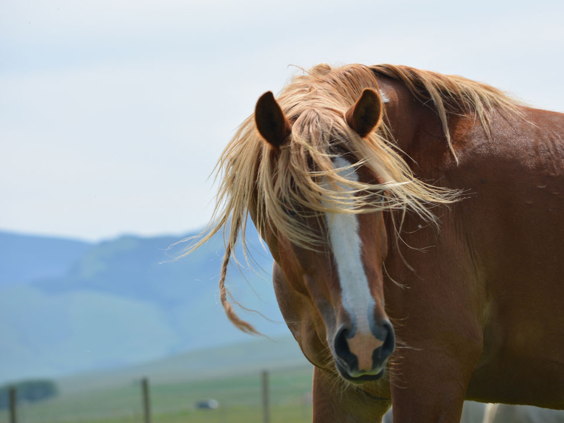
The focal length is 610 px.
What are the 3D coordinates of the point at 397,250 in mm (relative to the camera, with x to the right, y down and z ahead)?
(570, 190, 2991)

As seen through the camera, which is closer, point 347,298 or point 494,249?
point 347,298

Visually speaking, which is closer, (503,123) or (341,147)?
(341,147)

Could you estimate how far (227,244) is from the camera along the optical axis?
345 cm

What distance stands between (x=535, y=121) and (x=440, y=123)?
57cm

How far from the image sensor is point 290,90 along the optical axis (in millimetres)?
3354

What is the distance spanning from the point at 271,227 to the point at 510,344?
1.37m

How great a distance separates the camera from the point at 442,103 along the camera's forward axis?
3357 mm

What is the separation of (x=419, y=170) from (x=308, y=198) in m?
0.81

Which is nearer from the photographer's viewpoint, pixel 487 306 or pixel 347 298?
pixel 347 298

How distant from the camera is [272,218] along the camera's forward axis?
2.78 metres

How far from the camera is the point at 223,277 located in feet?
12.6

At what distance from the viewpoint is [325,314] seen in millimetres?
2675

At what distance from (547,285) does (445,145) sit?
88cm

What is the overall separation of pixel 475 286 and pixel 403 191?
2.11 ft

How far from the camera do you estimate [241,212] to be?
10.1ft

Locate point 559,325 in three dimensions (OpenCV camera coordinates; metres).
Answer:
(1.40, 0.57, 3.07)

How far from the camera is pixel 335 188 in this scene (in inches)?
104

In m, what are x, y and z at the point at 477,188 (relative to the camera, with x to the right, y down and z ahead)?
(0.99, -0.12, 3.09)

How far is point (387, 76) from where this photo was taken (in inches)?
136

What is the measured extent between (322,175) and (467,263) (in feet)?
2.97
